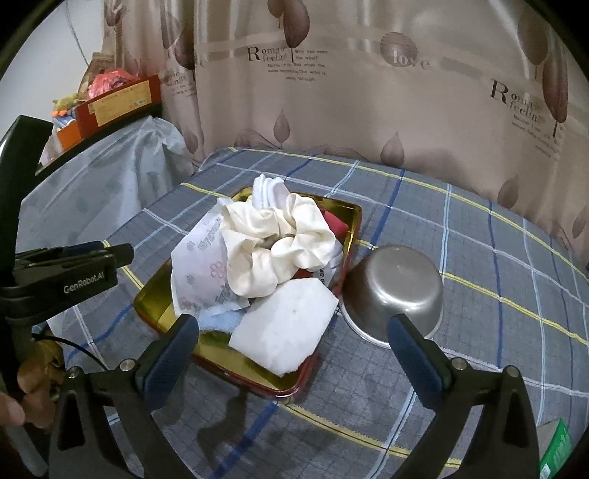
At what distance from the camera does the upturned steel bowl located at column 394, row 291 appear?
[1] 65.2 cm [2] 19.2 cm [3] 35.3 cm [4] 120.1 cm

2

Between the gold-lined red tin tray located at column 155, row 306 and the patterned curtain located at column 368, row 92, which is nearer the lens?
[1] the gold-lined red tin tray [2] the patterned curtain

1

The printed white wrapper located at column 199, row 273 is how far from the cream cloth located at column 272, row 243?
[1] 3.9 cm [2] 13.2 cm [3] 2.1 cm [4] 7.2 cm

4

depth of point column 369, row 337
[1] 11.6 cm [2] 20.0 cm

2

